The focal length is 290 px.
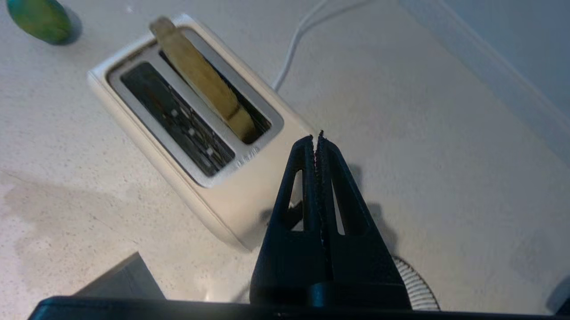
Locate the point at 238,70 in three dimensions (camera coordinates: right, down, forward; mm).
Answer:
(-44, -86, 274)

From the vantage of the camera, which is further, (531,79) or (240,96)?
(531,79)

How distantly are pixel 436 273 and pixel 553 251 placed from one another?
0.190m

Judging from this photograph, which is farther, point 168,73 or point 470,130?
point 470,130

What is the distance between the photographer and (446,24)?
50.1cm

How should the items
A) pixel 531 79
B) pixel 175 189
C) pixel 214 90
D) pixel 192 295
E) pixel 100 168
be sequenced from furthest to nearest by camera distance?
1. pixel 531 79
2. pixel 100 168
3. pixel 192 295
4. pixel 175 189
5. pixel 214 90

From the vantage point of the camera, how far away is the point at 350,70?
48.6 centimetres

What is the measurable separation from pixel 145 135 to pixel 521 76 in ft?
1.814

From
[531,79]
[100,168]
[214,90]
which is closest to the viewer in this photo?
[214,90]

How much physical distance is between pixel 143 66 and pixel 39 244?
0.278 meters

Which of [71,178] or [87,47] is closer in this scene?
[71,178]

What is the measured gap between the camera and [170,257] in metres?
0.365

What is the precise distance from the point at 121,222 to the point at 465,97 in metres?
0.568

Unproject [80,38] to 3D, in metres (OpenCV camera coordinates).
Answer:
(-0.326, -0.194, 0.455)

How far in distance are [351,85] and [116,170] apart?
378 mm

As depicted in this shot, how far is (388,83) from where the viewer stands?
48.4cm

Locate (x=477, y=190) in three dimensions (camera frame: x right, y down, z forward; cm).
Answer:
(29.5, 4.6, 43.7)

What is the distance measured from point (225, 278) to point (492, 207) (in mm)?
403

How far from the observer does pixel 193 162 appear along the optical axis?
235 mm

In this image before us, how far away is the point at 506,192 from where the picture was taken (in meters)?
0.441

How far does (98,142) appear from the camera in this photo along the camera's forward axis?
1.324 ft

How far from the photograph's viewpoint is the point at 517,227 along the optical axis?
0.424 meters

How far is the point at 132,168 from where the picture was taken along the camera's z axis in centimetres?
39.7
